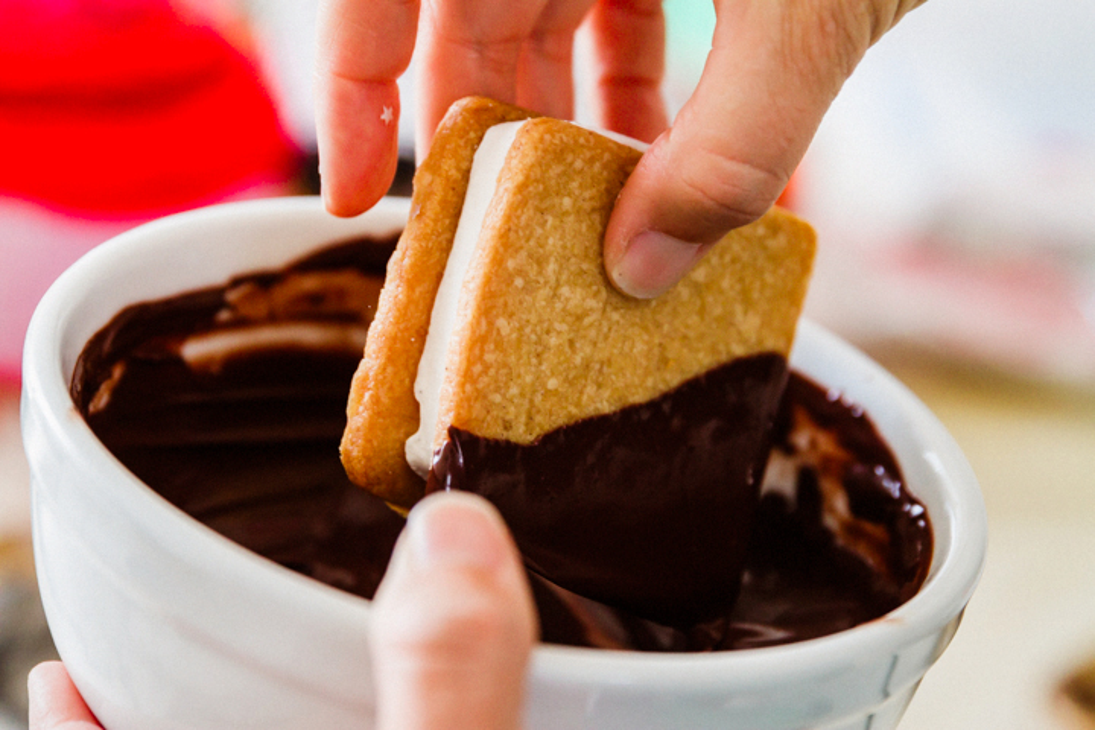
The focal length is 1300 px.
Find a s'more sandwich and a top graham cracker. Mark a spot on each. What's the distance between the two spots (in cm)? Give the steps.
S'more sandwich: pixel (575, 368), depth ≈ 19.0 cm
Top graham cracker: pixel (575, 311), depth ≈ 18.9 cm
Gap in the image plane ≈ 0.8 cm
Depth gap = 19.0 - 18.9 = 0.1 cm
Total distance = sqrt(gap in the image plane^2 + depth gap^2) = sqrt(0.8^2 + 0.1^2) = 0.8 cm
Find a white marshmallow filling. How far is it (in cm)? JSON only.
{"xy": [455, 285], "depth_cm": 18.8}
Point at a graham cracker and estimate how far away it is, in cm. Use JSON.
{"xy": [412, 307], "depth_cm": 18.9}
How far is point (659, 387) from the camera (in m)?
0.203
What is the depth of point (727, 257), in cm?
21.3
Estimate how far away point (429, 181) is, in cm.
19.2
